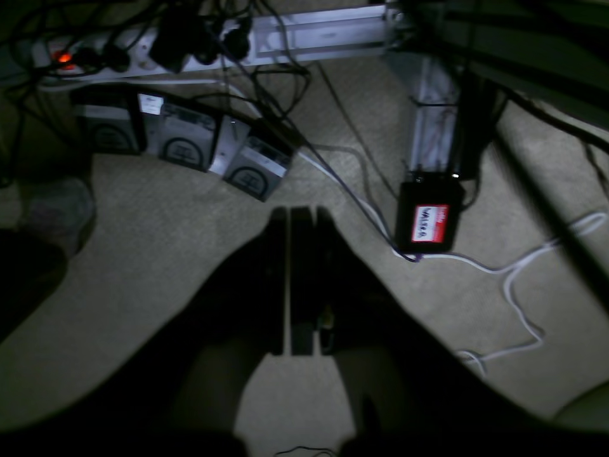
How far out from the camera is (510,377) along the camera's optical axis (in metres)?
1.018

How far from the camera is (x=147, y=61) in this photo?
1.469ft

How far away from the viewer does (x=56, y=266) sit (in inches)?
24.27

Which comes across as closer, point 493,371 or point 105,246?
point 105,246

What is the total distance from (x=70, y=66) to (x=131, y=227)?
330mm

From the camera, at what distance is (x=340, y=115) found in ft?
1.925

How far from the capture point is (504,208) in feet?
2.324

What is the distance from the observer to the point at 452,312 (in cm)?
87.4

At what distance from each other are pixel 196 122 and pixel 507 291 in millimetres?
783

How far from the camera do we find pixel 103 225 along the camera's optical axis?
70.2cm

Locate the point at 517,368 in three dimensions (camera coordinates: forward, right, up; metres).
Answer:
(0.990, 0.608, -0.400)

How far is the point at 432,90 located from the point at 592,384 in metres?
1.065

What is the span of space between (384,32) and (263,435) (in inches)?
47.71

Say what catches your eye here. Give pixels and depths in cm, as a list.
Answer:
- red name tag (431, 218): 59.7 cm
- power strip (137, 47): 44.1 cm

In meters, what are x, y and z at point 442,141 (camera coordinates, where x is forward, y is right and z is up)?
(0.555, 0.219, 0.138)

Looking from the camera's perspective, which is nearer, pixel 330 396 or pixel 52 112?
pixel 52 112

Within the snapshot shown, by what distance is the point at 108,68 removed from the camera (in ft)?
1.499

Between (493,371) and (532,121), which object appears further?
(493,371)
